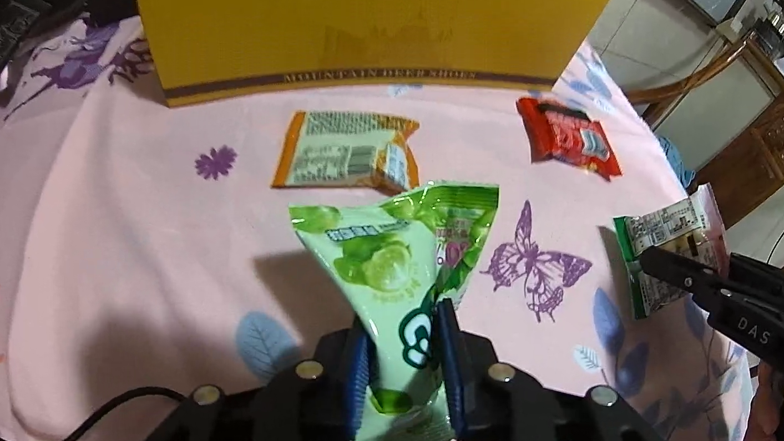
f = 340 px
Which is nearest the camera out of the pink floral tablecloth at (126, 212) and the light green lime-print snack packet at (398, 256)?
That's the light green lime-print snack packet.
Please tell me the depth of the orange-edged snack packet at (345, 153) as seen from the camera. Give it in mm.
The orange-edged snack packet at (345, 153) sits about 183 mm away.
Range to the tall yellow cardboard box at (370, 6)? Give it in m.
Depth: 0.174 m.
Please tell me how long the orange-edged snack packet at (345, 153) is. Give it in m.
It comes to about 0.077 m.
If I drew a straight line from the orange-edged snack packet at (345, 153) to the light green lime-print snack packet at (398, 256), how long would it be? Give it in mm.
Straight line: 92 mm.
